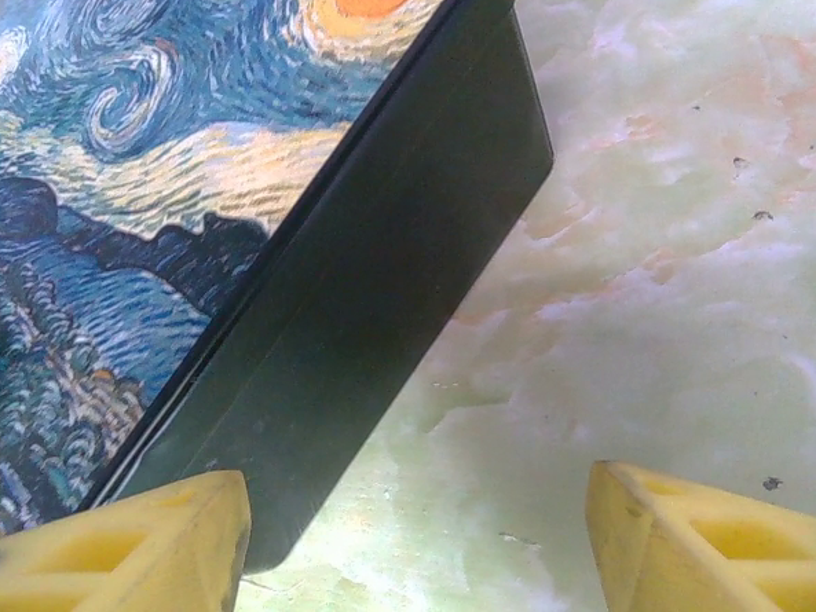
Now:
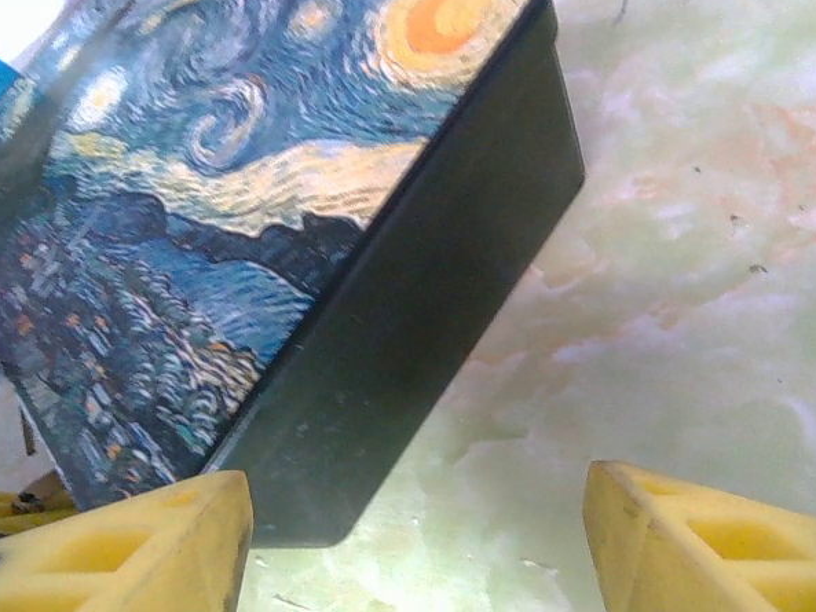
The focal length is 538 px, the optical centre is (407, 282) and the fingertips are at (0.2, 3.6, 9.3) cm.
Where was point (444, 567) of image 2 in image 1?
[418, 543]
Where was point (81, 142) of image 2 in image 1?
out of view
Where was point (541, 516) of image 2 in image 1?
[523, 487]
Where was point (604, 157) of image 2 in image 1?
[595, 95]
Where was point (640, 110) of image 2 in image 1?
[635, 44]
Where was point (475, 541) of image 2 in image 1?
[451, 515]
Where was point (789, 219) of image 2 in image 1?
[798, 160]
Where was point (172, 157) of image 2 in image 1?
[69, 138]
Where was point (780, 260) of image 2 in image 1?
[788, 205]
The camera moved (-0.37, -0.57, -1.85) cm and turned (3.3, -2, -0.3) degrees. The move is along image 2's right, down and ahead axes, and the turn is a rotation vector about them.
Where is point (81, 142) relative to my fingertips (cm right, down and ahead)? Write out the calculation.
Same point in image 1: out of view, so can't triangulate
Depth ~ 20.3 cm
Right of the camera ~ -12.4 cm
Down from the camera ~ -5.4 cm
From the fingertips = (right, down, depth) - fingertips = (-12.4, -5.4, 20.3) - (0.2, 3.6, 9.3) = (-12.6, -9.0, 11.0) cm
If I closed now, would that point be between the fingertips? no
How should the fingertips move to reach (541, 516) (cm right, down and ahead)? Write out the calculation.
Same point in image 1: (523, 487)
Lens distortion: small, but there's too little parallax to triangulate reliably
Depth ~ 16.4 cm
Right of the camera = (x - centre x) * depth / focal length = (541 - 407) * 16.4 / 538 = 4.1 cm
Down from the camera = (y - centre y) * depth / focal length = (516 - 282) * 16.4 / 538 = 7.1 cm
From the fingertips = (right, down, depth) - fingertips = (4.1, 7.1, 16.4) - (0.2, 3.6, 9.3) = (3.9, 3.5, 7.1) cm
If I closed now, would that point be between the fingertips? no
